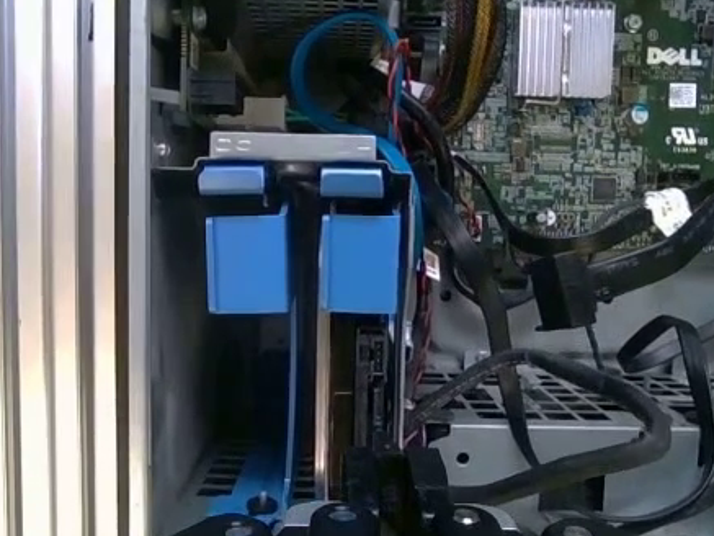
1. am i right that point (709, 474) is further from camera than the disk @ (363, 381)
Yes
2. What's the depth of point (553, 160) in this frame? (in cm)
30.7
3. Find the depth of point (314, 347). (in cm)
19.9
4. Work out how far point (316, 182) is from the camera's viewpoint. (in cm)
17.9
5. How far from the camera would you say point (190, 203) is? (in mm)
189
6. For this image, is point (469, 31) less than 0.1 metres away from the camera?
No
